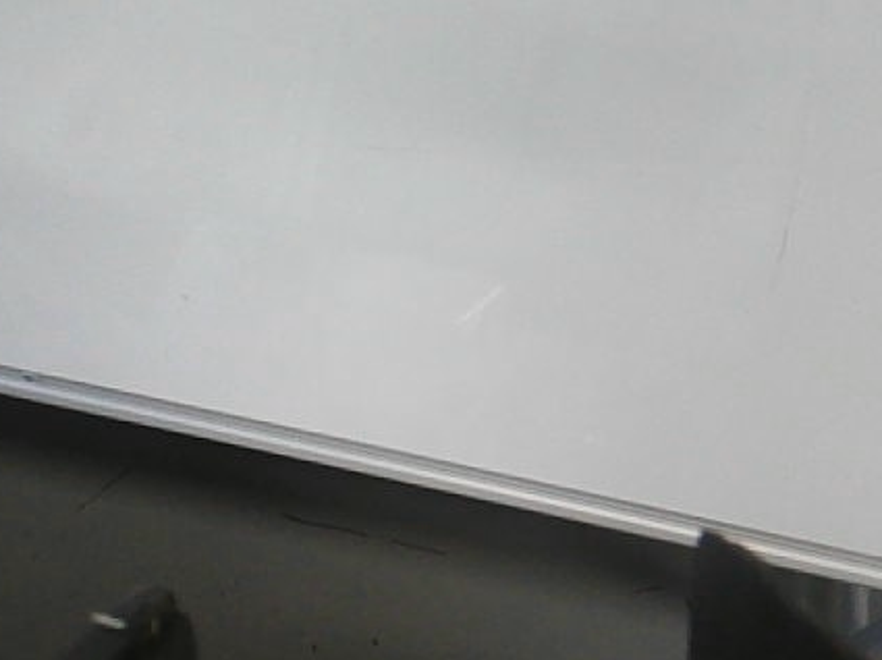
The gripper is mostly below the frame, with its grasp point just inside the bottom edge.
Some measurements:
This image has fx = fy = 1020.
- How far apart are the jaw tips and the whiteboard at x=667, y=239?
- About 34.1 centimeters.
